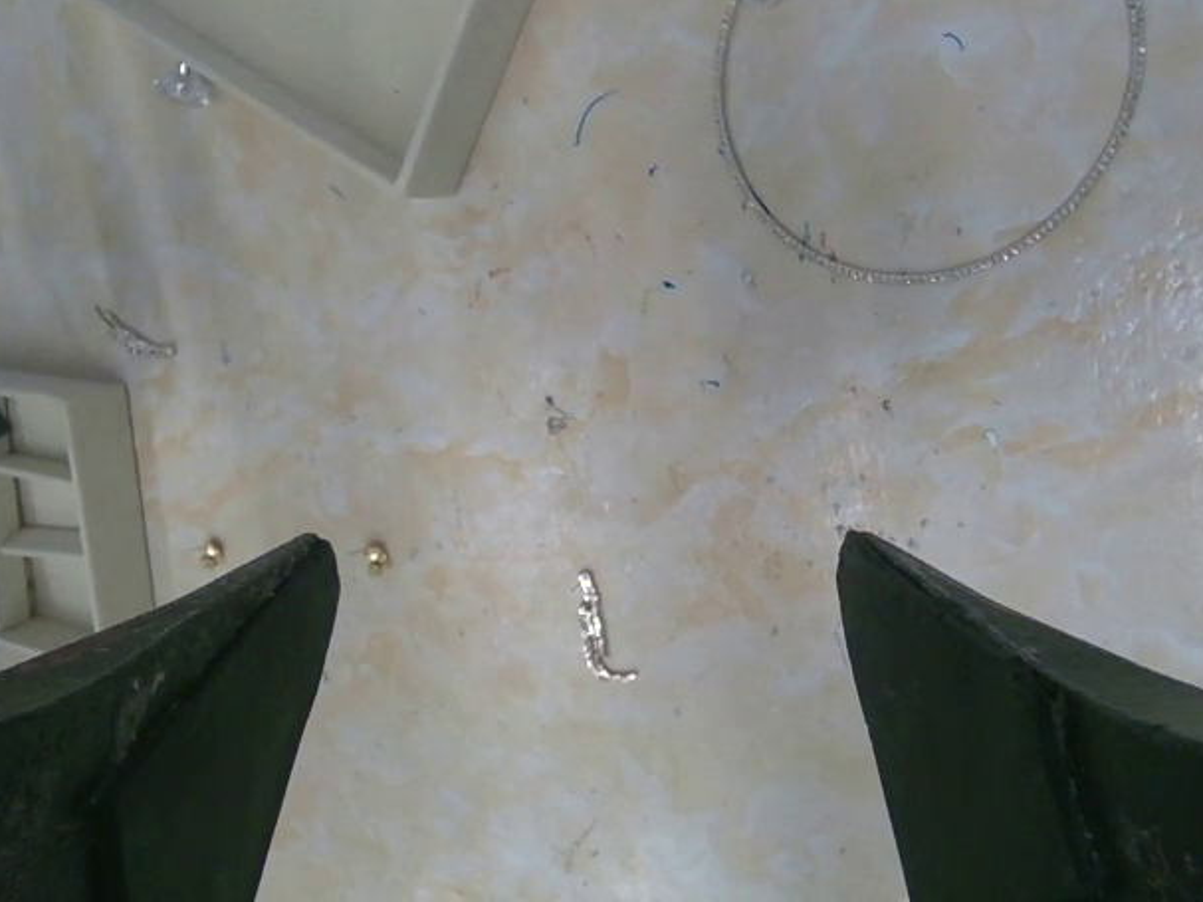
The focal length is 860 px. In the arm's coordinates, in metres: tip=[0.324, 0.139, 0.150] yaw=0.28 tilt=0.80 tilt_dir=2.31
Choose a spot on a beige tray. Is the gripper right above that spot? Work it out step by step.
Beige tray: pixel (359, 38)
Going straight down, the gripper lands at: (770, 430)
Offset right in the image ≈ -0.145 m
Offset up in the image ≈ 0.128 m
Image right, in the arm's axes = (cos(yaw), sin(yaw)) = (cos(0.28), sin(0.28)) = (0.961, 0.276)
Image up, in the arm's axes = (-sin(yaw), cos(yaw)) = (-0.276, 0.961)
Move = offset right * image right + offset up * image up = -0.145 * (0.961, 0.276) + 0.128 * (-0.276, 0.961) = (-0.175, 0.083) m
New position = tip + move = (0.324, 0.139) + (-0.175, 0.083) = (0.149, 0.222) m
Length of the move = sqrt((-0.175)^2 + 0.083^2) = 0.194 m
Lined up (within 0.02 m)? 0.194 >= 0.02, so no
